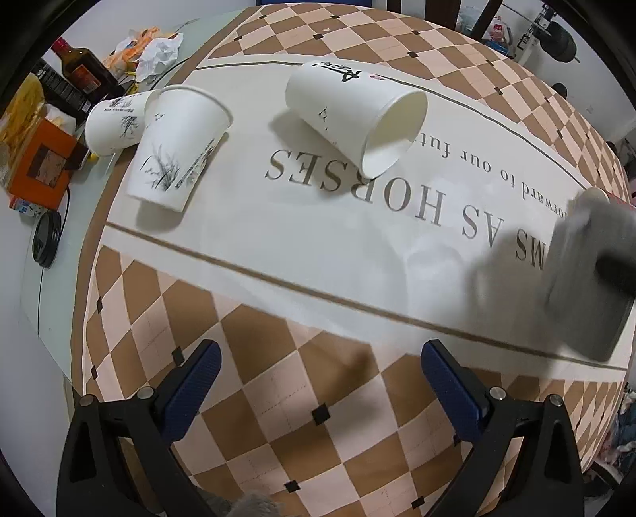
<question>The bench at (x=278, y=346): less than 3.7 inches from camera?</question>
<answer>no</answer>
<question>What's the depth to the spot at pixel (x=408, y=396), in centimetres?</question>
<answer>15.0 centimetres</answer>
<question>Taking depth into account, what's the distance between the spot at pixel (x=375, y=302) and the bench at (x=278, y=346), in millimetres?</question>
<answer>72 millimetres</answer>
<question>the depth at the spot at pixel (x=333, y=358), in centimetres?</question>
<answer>15.7 centimetres</answer>
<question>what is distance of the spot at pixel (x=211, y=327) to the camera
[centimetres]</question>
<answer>16.4 centimetres</answer>
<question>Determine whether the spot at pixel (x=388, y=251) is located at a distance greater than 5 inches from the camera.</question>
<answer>yes</answer>
